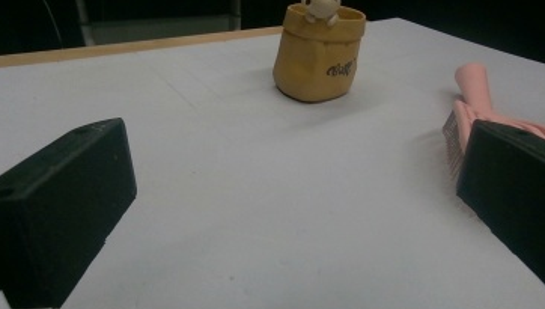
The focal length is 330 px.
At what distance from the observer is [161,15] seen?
1639 millimetres

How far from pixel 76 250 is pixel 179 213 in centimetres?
12.8

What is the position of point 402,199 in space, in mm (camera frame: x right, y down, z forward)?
(86, 30, 213)

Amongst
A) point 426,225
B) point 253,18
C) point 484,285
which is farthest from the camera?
point 253,18

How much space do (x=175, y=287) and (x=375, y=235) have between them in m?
0.111

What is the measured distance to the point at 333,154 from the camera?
250 millimetres

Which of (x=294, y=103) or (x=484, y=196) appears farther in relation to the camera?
(x=294, y=103)

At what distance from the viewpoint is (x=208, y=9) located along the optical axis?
5.722 feet

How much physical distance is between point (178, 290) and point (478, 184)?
13.0cm

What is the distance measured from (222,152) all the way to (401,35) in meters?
0.460

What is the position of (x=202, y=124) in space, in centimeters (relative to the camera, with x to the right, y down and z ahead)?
(-5.7, -2.5, 27.0)

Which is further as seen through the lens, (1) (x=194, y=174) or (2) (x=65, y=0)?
(2) (x=65, y=0)

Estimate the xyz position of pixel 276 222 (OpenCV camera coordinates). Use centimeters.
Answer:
(0.2, 3.9, 19.0)

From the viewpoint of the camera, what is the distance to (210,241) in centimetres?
17.4

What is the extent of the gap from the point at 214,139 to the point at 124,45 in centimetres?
26.9

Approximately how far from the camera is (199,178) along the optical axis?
0.215 meters

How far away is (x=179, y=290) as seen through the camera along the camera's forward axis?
0.151m

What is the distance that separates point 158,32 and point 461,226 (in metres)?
1.760

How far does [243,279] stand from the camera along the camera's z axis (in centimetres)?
15.8

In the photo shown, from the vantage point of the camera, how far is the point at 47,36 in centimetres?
142.4

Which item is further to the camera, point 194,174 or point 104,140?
point 194,174

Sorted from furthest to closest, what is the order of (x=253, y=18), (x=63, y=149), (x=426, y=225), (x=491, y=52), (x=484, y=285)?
1. (x=253, y=18)
2. (x=491, y=52)
3. (x=426, y=225)
4. (x=484, y=285)
5. (x=63, y=149)

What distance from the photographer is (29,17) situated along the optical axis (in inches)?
53.56
